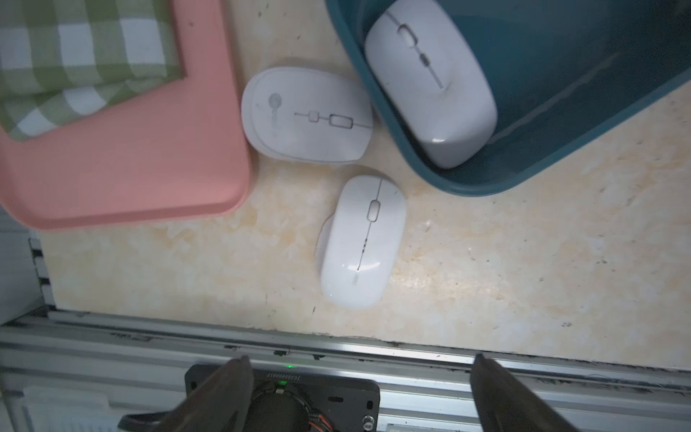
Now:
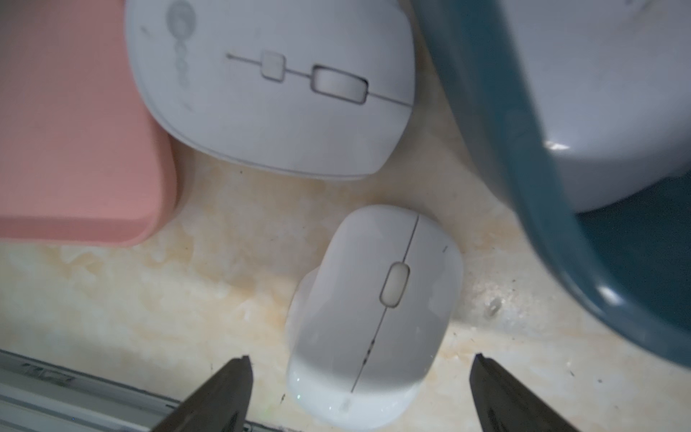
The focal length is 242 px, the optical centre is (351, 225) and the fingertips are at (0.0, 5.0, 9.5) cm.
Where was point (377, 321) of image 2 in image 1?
[367, 229]
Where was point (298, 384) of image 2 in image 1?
[328, 274]
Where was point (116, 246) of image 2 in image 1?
[212, 218]
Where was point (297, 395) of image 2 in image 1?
[327, 285]
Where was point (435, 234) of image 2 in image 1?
[390, 186]
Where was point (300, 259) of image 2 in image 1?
[321, 214]
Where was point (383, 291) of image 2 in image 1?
[368, 214]
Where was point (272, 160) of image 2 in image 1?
[311, 156]
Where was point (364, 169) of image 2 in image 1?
[353, 157]
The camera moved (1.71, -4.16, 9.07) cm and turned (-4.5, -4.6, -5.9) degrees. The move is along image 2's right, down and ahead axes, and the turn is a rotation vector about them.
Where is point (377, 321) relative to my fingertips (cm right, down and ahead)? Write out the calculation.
Same point in image 1: (367, 229)
Lens distortion: small
With the camera's turn undone = (367, 229) rotated by (4.5, 4.6, 5.9) degrees = (387, 213)
Parallax in y = 213 − 321 = -108 px
Pixels from centre = 213 − 225 = -12 px
Depth = (focal length × move down − pixels from centre × move ahead) / parallax = (242 × (-4.16) − (-12) × 9.07) / (-108) = (-1006.72 − (-108.84)) / (-108) = -897.88 / (-108) = 8.3 cm
Right of the camera ≈ 0.9 cm
Down from the camera ≈ 3.1 cm
Offset = (right, down, depth) − fingertips = (0.9, 3.1, 8.3) − (0.0, 5.0, 9.5) = (0.9, -1.9, -1.2) cm
Between the fingers? no
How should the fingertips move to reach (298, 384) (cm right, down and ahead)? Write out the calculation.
Same point in image 1: (328, 274)
Lens distortion: small
With the camera's turn undone = (328, 274) rotated by (4.5, 4.6, 5.9) degrees = (344, 253)
Parallax in y = 253 − 384 = -131 px
Pixels from centre = 253 − 225 = 28 px
Depth = (focal length × move down − pixels from centre × move ahead) / parallax = (242 × (-4.16) − 28 × 9.07) / (-131) = (-1006.72 − 253.96) / (-131) = -1260.68 / (-131) = 9.6 cm
Right of the camera ≈ -2.1 cm
Down from the camera ≈ 5.9 cm
Offset = (right, down, depth) − fingertips = (-2.1, 5.9, 9.6) − (0.0, 5.0, 9.5) = (-2.1, 0.9, 0.1) cm
Between the fingers? maybe
